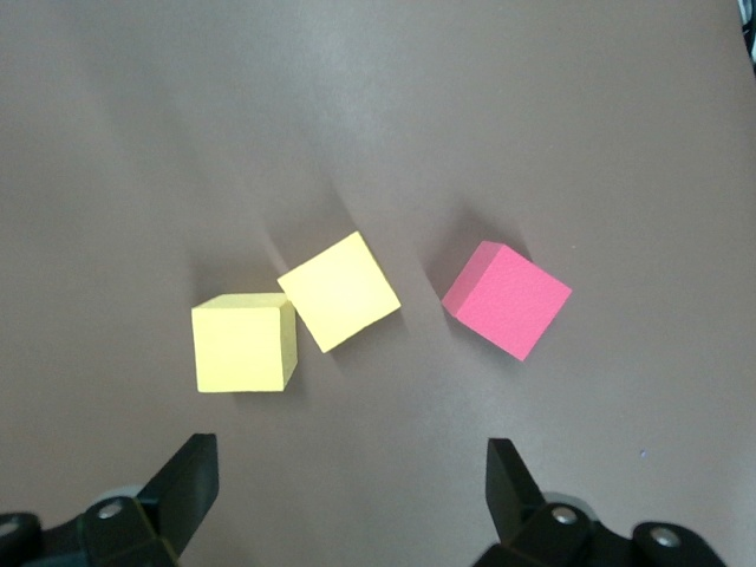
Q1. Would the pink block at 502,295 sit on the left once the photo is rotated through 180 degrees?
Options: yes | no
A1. yes

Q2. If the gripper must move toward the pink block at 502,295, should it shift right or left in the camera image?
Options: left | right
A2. right

